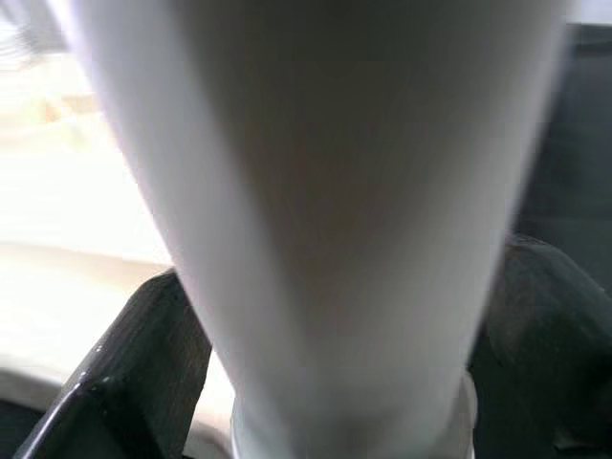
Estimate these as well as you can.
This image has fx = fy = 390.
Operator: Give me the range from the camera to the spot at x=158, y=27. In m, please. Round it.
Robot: 0.04 metres
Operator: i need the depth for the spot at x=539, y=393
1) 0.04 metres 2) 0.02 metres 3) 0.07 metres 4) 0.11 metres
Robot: 3) 0.07 metres
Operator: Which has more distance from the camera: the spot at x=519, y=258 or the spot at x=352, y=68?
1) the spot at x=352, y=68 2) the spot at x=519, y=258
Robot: 2) the spot at x=519, y=258
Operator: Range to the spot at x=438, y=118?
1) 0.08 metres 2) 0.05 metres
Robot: 2) 0.05 metres
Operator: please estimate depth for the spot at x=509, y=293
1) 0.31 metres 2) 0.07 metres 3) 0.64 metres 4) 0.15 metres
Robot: 2) 0.07 metres
